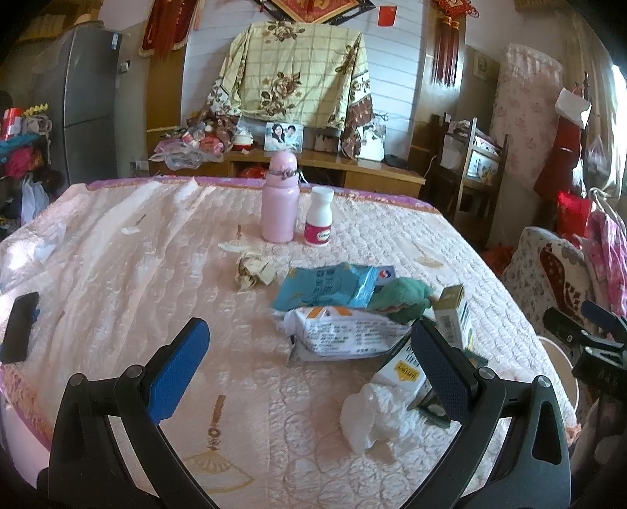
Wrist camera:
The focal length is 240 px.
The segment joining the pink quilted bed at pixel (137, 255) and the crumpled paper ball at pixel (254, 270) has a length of 24.6 centimeters.
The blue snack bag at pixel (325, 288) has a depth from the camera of 29.9 centimeters.
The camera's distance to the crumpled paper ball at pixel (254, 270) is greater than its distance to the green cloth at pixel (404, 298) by 6.5 centimeters.
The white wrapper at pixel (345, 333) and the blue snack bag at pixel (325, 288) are 9.0 centimeters apart.
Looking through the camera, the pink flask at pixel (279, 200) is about 40.3 centimeters away.
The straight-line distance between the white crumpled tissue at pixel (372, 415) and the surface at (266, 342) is 14.8 centimeters.
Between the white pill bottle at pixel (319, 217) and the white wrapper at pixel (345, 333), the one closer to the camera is the white wrapper.
